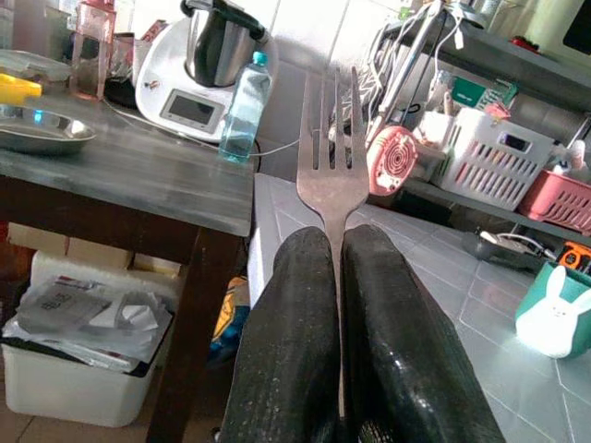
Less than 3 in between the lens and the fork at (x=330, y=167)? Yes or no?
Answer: no
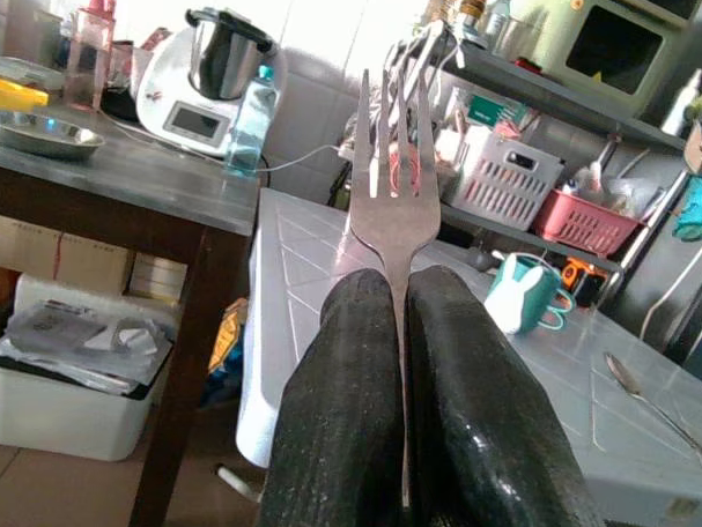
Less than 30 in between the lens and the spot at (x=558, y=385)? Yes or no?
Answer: yes
